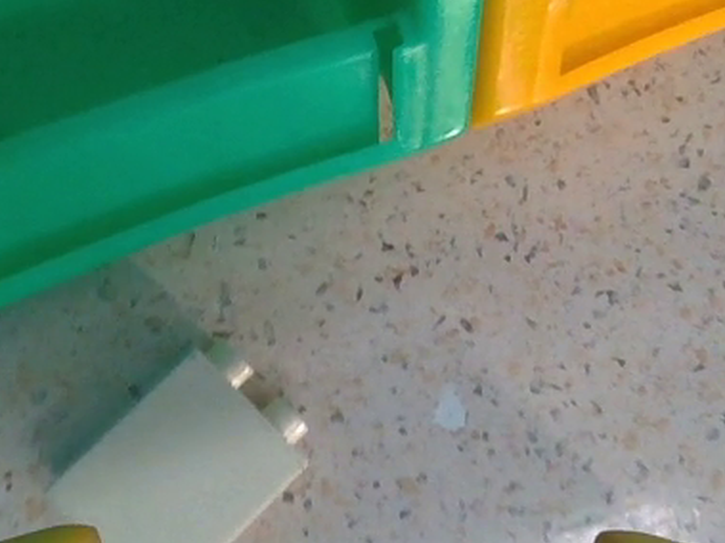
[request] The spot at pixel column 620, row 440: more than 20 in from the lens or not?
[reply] no
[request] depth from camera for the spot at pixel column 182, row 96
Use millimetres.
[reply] 109 mm
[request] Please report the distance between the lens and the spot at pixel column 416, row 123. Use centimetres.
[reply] 12.7 cm
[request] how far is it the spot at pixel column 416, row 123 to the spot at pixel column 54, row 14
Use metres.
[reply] 0.075 m
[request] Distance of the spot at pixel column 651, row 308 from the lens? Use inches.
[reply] 7.0 in
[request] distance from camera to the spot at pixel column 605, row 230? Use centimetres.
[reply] 17.6 cm
